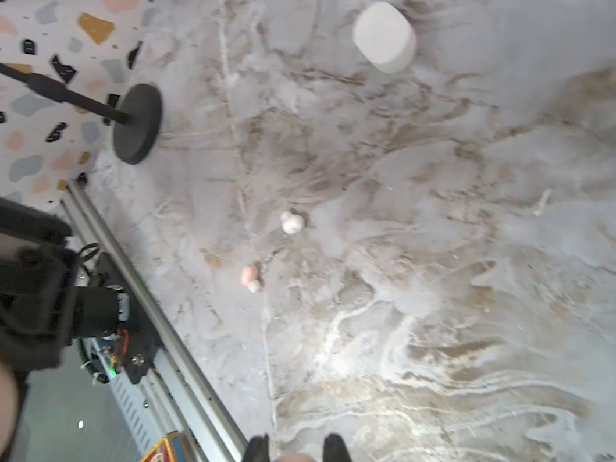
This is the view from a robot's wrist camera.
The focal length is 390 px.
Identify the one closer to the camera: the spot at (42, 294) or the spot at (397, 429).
the spot at (42, 294)
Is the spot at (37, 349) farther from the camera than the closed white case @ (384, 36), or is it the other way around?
the closed white case @ (384, 36)
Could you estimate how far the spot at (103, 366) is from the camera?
approximately 21.6 inches
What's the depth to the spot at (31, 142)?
approximately 25.7 inches
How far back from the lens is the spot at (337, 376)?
approximately 13.1 inches
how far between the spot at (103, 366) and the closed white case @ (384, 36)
approximately 21.1 inches
